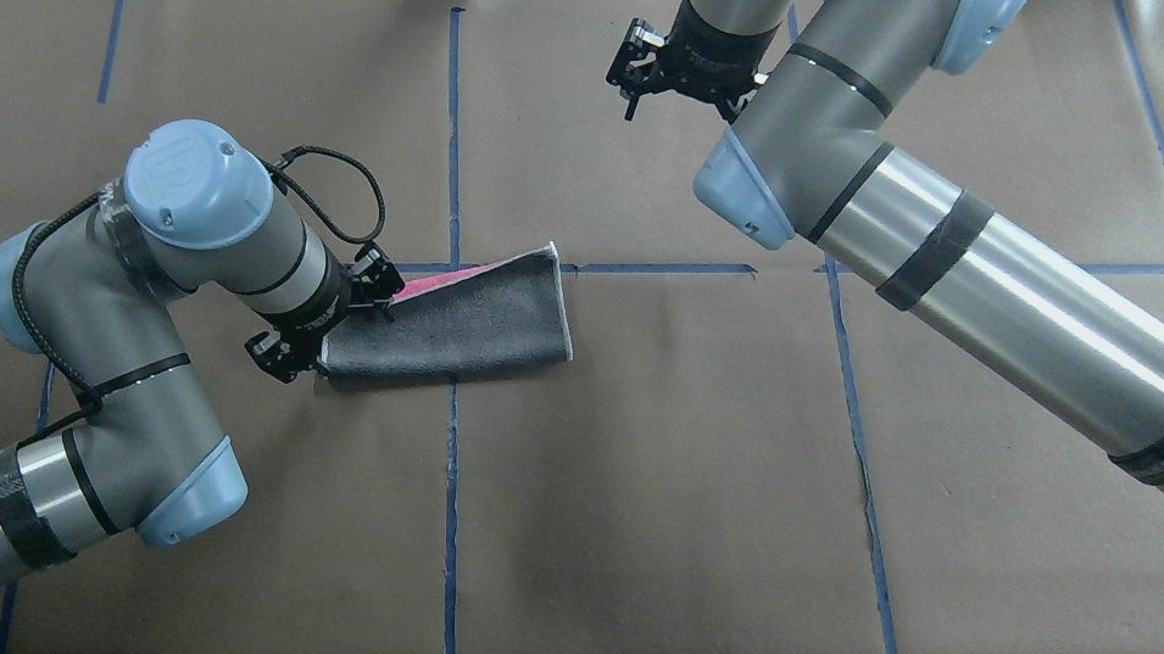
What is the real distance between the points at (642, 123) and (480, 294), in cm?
28.7
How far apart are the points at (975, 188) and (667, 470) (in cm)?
48.5
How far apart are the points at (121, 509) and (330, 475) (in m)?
0.295
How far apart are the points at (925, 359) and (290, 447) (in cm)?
64.1
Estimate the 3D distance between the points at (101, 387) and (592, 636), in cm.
47.1
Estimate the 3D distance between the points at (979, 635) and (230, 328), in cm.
76.5
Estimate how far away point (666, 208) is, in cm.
92.7
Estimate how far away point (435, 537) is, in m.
0.796
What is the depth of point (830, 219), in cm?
52.2
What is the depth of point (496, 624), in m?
0.768
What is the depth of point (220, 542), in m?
0.795
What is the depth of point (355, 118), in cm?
96.3
